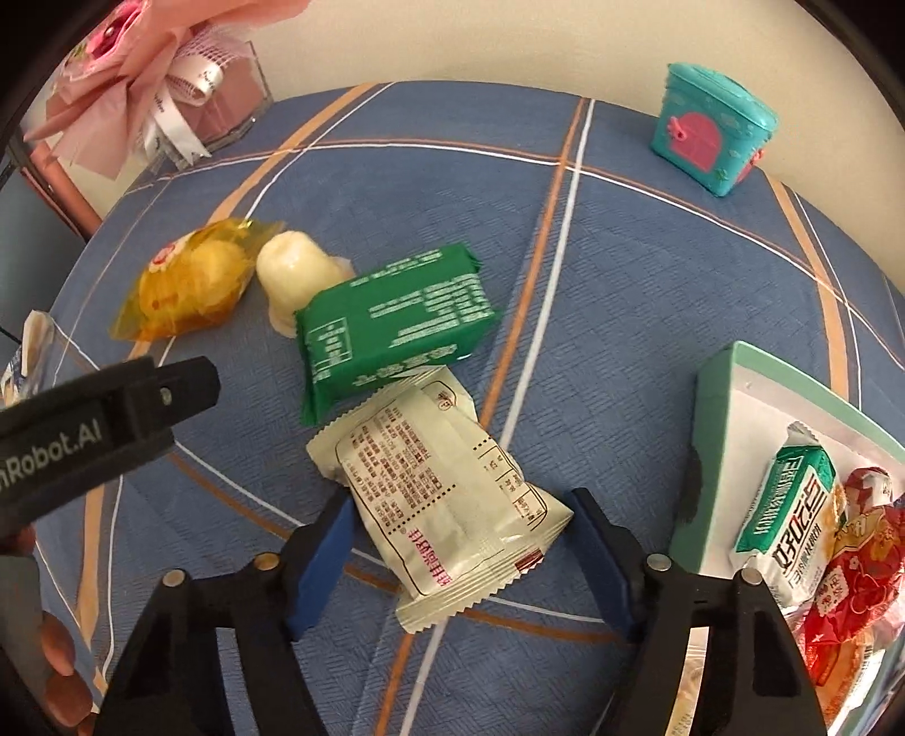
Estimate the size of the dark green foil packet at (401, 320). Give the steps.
Real span ~ 6.9 cm
Endpoints: (304, 364), (481, 284)
Apparent span = sqrt((481 - 304)**2 + (364 - 284)**2) = 194 px
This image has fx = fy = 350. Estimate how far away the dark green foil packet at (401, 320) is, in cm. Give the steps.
Depth = focal length * real span / apparent span = 350 * 6.9 / 194 = 12.4 cm
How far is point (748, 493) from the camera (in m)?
0.107
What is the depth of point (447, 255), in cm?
12.5
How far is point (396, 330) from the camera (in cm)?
11.4
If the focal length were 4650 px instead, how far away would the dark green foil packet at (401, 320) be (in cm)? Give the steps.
Depth = focal length * real span / apparent span = 4650 * 6.9 / 194 = 165.4 cm
